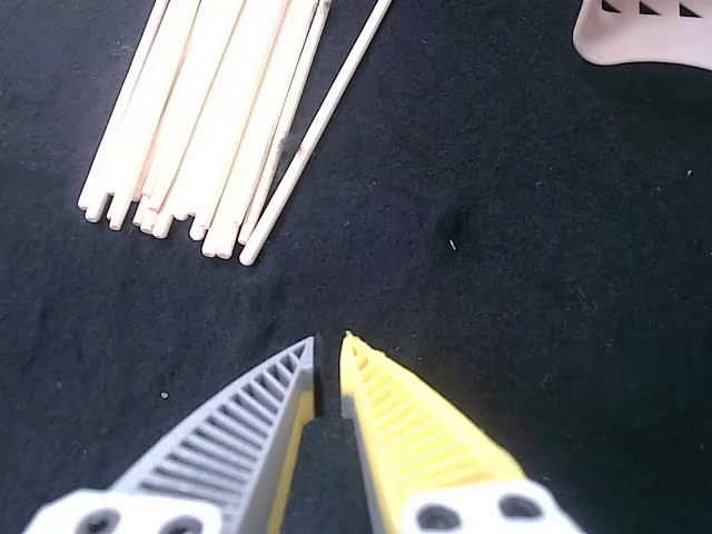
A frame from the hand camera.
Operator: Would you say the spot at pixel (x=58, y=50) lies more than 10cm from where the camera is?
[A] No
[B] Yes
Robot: B
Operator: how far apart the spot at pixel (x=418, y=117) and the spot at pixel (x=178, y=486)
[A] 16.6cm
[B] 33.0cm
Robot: A
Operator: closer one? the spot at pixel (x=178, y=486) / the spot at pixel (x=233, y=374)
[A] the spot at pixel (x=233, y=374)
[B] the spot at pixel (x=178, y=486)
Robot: B
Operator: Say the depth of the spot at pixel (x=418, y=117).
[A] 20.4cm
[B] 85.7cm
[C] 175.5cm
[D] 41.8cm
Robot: A
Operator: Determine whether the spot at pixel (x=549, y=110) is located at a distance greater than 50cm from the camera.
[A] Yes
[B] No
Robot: B
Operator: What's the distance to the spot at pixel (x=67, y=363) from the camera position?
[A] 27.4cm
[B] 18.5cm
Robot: B
